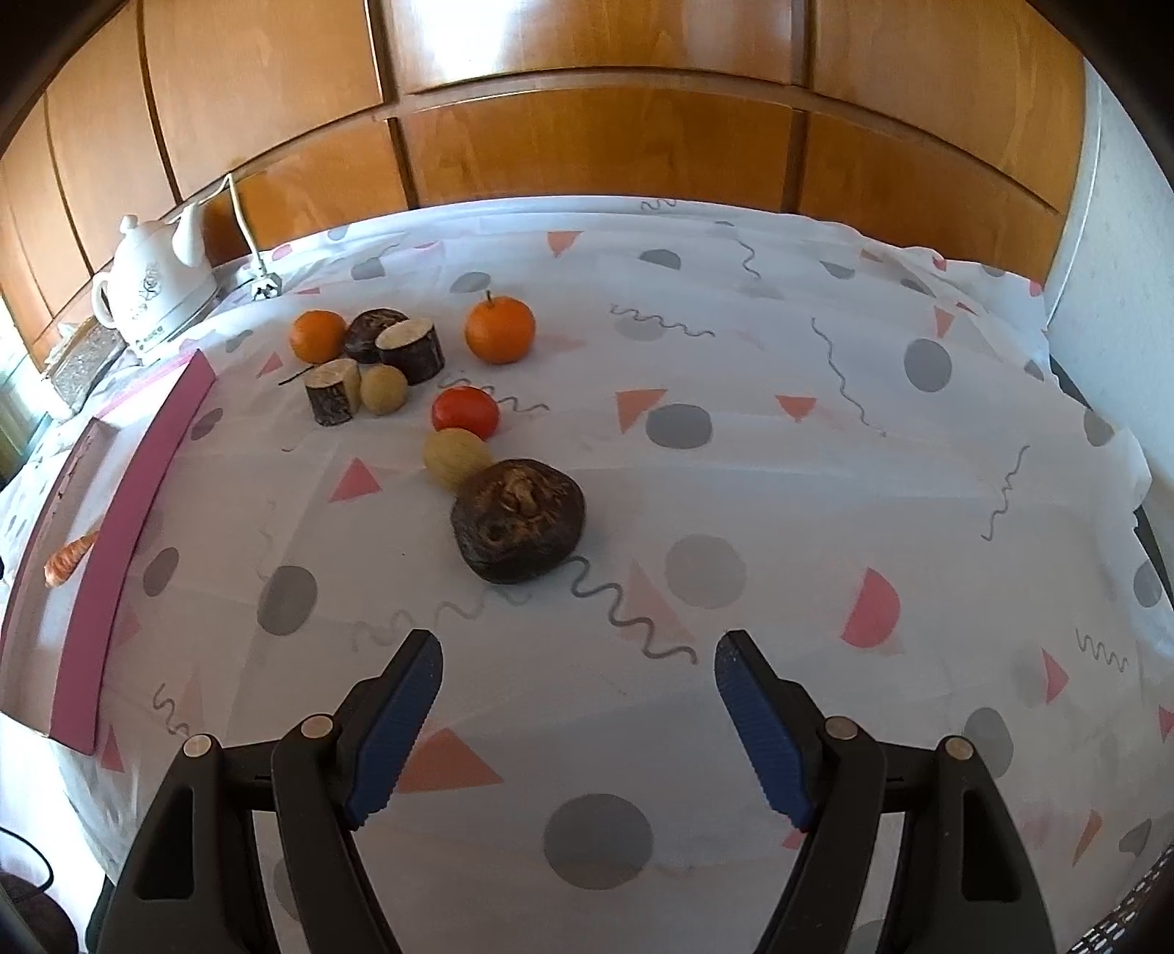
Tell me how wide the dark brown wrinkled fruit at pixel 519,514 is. 47 millimeters.
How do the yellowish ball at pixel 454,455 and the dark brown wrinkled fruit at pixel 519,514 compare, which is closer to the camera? The dark brown wrinkled fruit.
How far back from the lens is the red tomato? 191 millimeters.
